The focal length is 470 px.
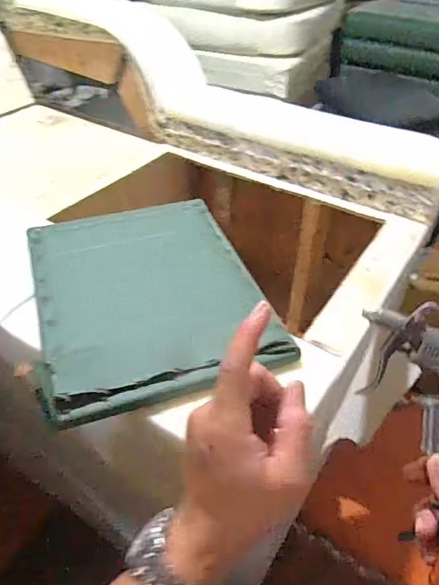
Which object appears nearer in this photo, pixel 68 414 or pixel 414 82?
pixel 68 414

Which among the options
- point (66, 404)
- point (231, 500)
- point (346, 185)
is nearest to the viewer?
point (231, 500)

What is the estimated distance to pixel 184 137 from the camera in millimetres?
1120

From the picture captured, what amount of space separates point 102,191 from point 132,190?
90 millimetres

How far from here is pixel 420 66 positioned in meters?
1.934

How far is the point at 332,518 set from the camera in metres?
0.958

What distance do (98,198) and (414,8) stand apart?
163.2 centimetres

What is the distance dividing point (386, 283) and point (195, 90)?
27.86 inches

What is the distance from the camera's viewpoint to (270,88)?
1806mm

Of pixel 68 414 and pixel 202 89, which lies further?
pixel 202 89

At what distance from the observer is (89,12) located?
1.148 m

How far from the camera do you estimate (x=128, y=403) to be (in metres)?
0.472

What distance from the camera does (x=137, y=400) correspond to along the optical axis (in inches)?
18.82

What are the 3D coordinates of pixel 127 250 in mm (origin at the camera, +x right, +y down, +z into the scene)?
(-124, -57, 629)

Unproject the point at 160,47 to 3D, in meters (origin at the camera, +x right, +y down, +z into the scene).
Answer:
(-0.144, -0.595, 1.132)

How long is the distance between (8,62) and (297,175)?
2.721ft

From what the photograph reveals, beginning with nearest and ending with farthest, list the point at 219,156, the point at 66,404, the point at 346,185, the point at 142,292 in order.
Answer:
the point at 66,404
the point at 142,292
the point at 346,185
the point at 219,156

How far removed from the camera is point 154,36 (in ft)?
3.704

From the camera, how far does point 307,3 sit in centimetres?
185.6

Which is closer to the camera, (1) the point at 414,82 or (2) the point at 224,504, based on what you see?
(2) the point at 224,504

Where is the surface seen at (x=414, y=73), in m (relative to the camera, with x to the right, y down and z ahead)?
(0.812, -0.914, 1.944)

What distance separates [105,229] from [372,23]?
1.765 metres

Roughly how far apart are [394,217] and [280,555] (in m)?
0.677
